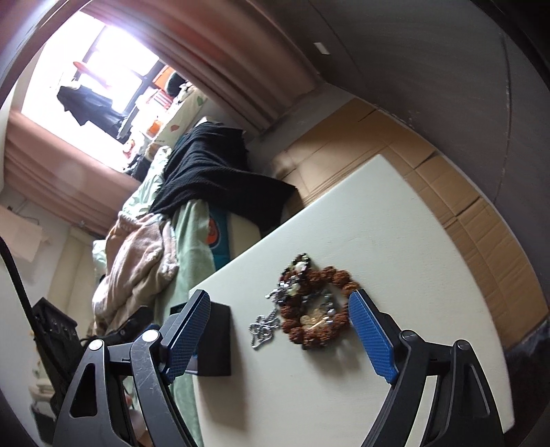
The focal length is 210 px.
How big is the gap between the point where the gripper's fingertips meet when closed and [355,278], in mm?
114

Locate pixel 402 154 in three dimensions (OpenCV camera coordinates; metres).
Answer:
(0.490, -0.323, 0.687)

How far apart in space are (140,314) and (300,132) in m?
1.289

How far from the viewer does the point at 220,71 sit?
101.7 cm

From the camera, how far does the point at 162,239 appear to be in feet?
1.923

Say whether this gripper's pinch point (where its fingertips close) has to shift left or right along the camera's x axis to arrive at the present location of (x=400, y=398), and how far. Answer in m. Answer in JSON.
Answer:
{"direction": "right", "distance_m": 0.036}

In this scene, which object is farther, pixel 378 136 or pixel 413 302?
pixel 378 136

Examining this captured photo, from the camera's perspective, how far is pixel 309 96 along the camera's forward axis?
4.255 feet

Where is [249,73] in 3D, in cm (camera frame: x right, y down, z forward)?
(-19.3, -107.7, 108.8)

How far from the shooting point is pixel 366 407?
0.459 ft

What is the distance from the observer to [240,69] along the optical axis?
1.049 m

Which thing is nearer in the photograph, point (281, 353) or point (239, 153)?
point (281, 353)

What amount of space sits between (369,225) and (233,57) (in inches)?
55.49

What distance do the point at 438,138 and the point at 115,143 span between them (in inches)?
110.64

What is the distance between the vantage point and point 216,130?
1028mm

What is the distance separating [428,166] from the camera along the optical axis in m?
0.597

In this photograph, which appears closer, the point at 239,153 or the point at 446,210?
the point at 446,210

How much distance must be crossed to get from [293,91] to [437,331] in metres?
1.584

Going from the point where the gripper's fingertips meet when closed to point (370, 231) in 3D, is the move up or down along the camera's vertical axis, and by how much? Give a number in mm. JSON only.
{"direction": "up", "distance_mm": 42}

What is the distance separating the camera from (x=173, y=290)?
47.9 cm

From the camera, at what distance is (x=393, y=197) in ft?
0.691

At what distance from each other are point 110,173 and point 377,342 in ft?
6.798

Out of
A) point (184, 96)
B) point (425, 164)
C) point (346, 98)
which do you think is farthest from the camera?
point (184, 96)

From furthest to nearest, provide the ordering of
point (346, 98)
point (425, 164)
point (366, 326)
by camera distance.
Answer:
point (346, 98) → point (425, 164) → point (366, 326)

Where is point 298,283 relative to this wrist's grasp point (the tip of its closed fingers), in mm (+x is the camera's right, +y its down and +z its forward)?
(21, 14, 100)

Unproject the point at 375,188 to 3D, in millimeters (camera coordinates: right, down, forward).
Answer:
(116, -57, 231)

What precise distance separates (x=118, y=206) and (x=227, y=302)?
1.984 meters
